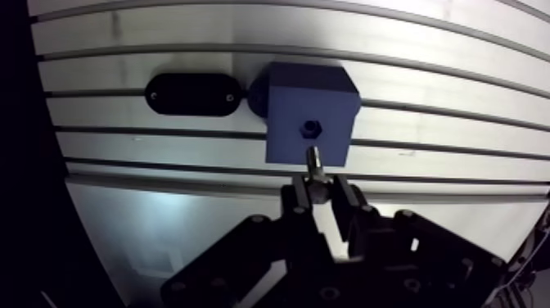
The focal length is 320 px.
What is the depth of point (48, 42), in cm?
28.9
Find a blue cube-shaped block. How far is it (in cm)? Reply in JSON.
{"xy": [313, 101], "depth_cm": 25.2}
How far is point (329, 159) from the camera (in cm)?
28.2
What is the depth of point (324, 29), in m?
0.283
